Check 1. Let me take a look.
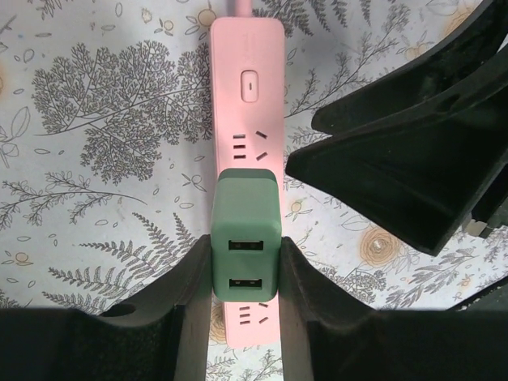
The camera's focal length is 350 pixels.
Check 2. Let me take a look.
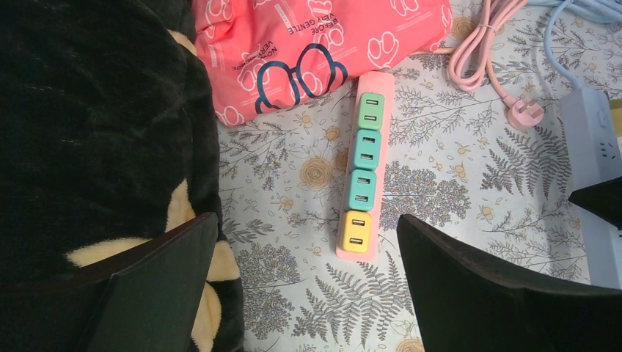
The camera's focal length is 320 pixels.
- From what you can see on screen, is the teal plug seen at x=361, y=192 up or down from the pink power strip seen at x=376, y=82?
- Down
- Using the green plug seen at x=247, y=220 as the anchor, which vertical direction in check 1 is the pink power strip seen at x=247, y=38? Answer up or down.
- Up
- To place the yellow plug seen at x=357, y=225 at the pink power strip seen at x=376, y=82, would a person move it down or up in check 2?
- Up
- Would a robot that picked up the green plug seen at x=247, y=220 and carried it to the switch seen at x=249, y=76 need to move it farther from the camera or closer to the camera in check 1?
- Farther
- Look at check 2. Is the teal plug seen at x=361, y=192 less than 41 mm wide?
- Yep
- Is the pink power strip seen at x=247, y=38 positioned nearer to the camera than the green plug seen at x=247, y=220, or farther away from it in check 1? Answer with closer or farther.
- Farther
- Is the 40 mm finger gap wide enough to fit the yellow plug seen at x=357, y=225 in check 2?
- Yep
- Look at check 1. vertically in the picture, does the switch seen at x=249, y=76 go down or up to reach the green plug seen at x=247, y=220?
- Down
